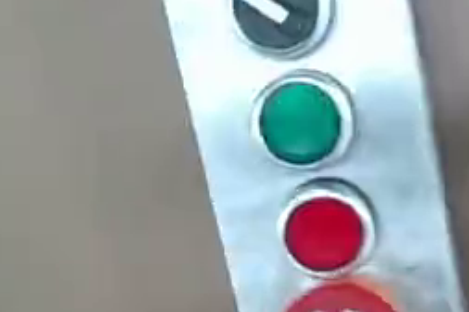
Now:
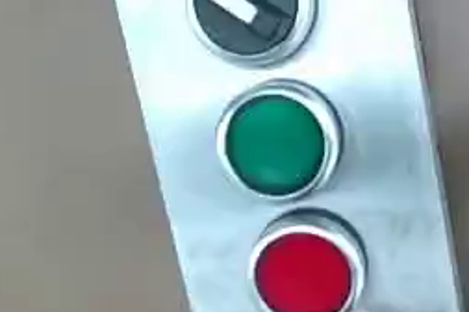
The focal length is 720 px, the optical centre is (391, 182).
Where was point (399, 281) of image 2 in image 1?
[403, 237]
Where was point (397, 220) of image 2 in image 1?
[402, 187]
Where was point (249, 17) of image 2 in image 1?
[280, 18]
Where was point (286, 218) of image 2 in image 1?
[309, 184]
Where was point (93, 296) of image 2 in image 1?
[133, 260]
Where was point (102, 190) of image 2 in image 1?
[142, 167]
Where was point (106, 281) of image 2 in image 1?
[145, 247]
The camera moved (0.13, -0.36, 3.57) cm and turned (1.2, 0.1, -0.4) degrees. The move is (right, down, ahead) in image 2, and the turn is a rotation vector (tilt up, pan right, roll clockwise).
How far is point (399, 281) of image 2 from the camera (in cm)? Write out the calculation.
Same point in image 1: (403, 237)
Lens distortion: small
With the camera's turn undone = (403, 237) rotated by (-1.2, -0.1, 0.4) degrees = (401, 252)
Parallax in y = 252 - 281 = -29 px
Pixels from centre = 252 - 182 = 70 px
Depth = (focal length * move down - pixels from centre * move ahead) / parallax = (720 * (-0.36) - 70 * 3.57) / (-29) = (-259.2 - 249.9) / (-29) = -509.1 / (-29) = 17.6 cm
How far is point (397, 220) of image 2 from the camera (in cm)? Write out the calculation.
Same point in image 1: (402, 187)
Lens distortion: small
With the camera's turn undone = (402, 187) rotated by (-1.2, -0.1, 0.4) degrees = (401, 202)
Parallax in y = 202 - 220 = -18 px
Pixels from centre = 202 - 182 = 20 px
Depth = (focal length * move down - pixels from centre * move ahead) / parallax = (720 * (-0.36) - 20 * 3.57) / (-18) = (-259.2 - 71.4) / (-18) = -330.6 / (-18) = 18.4 cm
